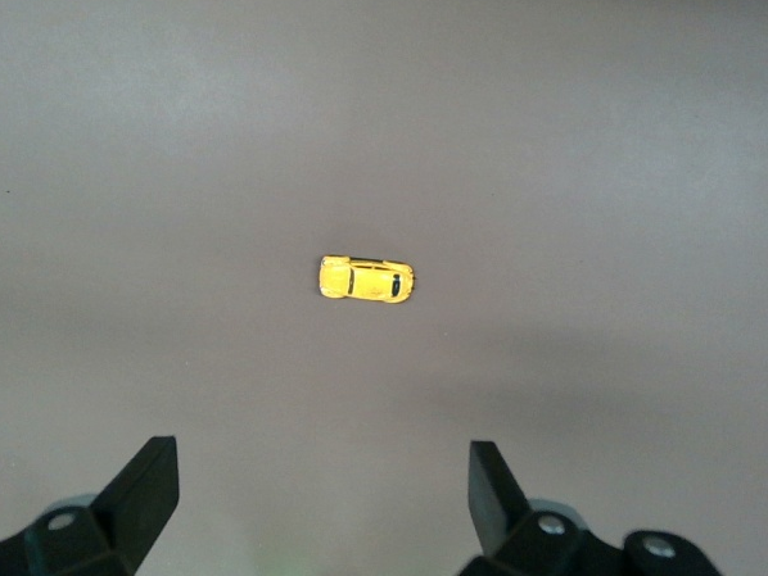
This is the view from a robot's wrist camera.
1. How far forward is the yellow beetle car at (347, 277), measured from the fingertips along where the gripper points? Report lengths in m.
That'd be 0.391m.
